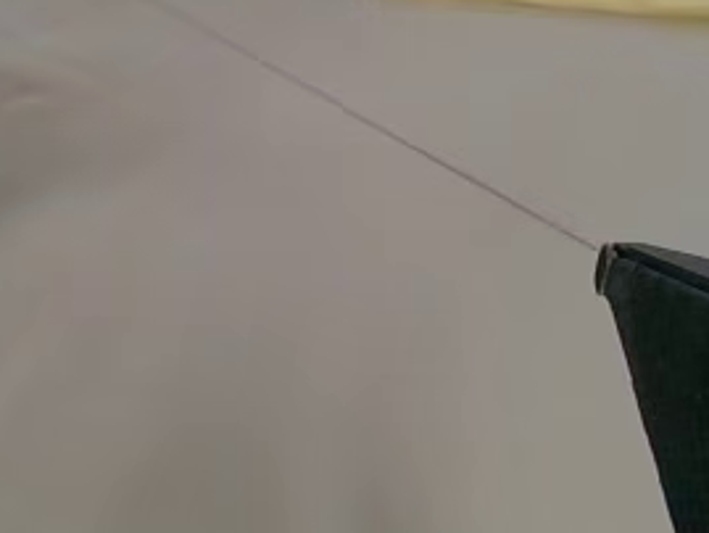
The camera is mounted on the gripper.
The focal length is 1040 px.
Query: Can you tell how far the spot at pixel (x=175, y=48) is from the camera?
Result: About 0.522m from the camera.
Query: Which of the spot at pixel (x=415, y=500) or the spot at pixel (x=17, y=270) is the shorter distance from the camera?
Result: The spot at pixel (x=415, y=500), by the look of it.
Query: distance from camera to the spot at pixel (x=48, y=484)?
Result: Close to 0.240m.
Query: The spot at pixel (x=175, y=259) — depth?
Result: Estimated at 0.338m.
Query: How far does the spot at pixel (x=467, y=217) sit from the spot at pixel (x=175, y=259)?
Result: Approximately 0.110m.
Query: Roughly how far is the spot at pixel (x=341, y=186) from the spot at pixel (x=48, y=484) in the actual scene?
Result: That's roughly 0.189m.
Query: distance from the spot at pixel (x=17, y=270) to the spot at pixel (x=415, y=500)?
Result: Roughly 0.149m in a straight line.
